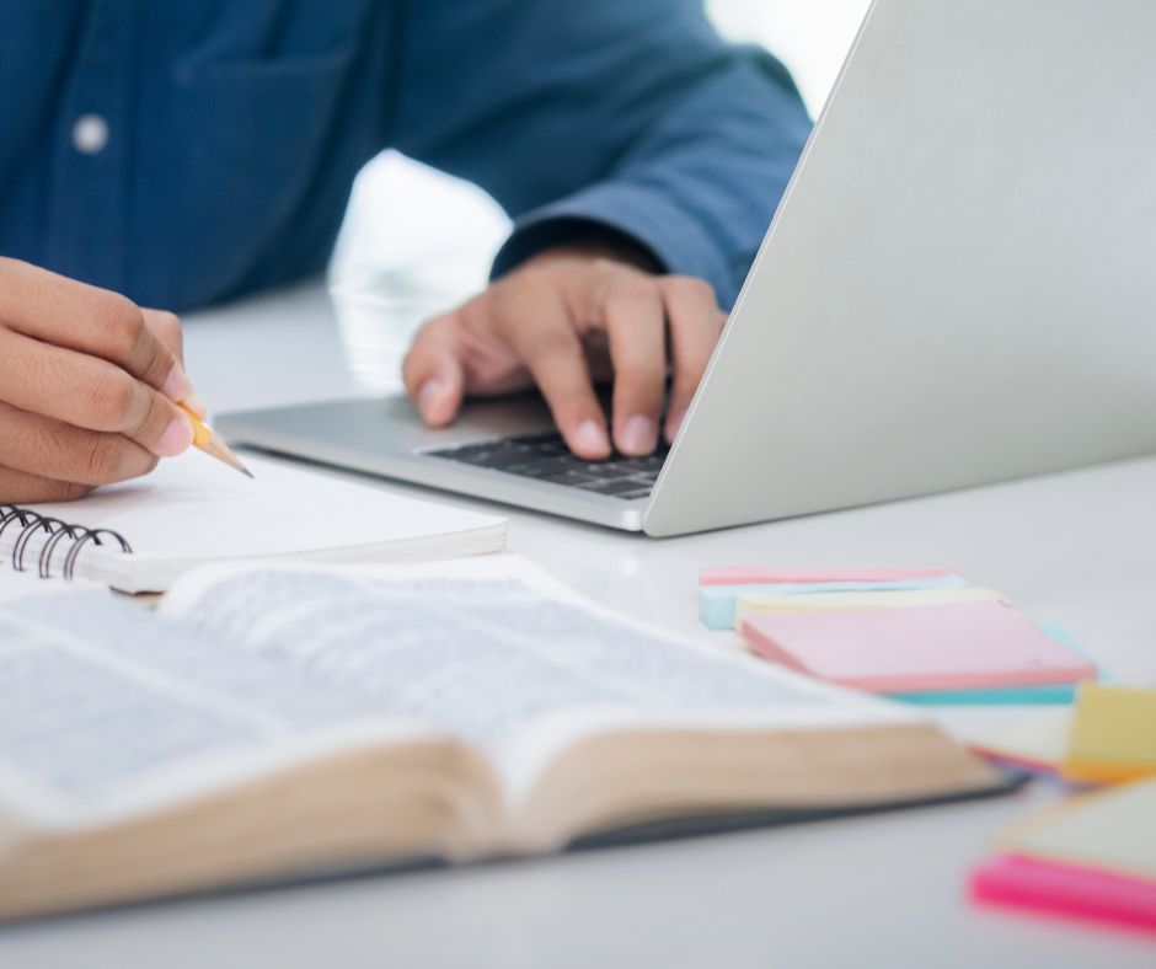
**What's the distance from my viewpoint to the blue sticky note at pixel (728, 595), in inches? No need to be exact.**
Approx. 25 in.

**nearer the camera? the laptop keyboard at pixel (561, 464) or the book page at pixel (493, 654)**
The book page.

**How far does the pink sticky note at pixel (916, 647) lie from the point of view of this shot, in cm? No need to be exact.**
Approx. 59 cm.

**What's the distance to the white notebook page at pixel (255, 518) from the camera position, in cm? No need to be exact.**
Approx. 71 cm.

